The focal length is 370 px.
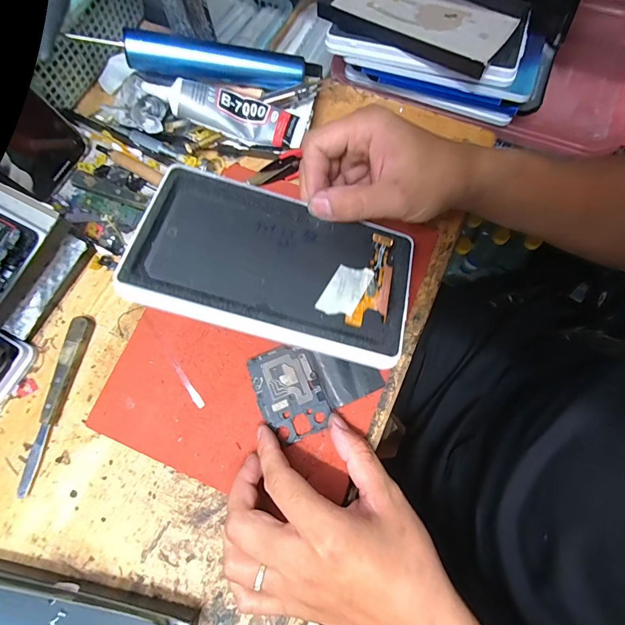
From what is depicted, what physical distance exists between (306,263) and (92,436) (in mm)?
212

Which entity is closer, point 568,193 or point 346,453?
point 346,453

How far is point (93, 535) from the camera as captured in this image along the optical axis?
263mm

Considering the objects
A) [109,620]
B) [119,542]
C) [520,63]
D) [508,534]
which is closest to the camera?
[109,620]

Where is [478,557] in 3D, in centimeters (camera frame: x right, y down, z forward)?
(15.0, 22.1, 33.0)

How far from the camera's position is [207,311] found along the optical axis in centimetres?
21.9

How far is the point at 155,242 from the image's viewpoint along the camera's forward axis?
0.756ft

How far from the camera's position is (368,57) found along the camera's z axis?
0.35 metres

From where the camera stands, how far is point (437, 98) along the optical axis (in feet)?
1.21

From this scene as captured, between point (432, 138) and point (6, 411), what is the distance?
381 millimetres

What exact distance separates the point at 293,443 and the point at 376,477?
0.211 feet

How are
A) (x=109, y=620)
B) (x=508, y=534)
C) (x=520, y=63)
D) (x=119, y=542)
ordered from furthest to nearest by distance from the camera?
1. (x=520, y=63)
2. (x=508, y=534)
3. (x=119, y=542)
4. (x=109, y=620)

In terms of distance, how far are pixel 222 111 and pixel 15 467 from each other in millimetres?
329

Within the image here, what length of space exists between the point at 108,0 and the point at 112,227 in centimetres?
21.9

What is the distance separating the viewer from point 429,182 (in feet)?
0.80

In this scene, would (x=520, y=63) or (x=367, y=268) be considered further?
(x=520, y=63)

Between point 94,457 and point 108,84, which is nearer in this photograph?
point 94,457

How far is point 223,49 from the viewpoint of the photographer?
1.050ft

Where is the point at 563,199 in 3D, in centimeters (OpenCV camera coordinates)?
(19.2, -8.7, 28.0)

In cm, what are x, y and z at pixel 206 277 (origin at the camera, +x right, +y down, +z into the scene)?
(-6.7, -2.2, 23.2)

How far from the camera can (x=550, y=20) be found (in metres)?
0.36

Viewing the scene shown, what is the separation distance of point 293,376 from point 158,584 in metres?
0.17

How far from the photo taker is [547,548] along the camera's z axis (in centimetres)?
28.2
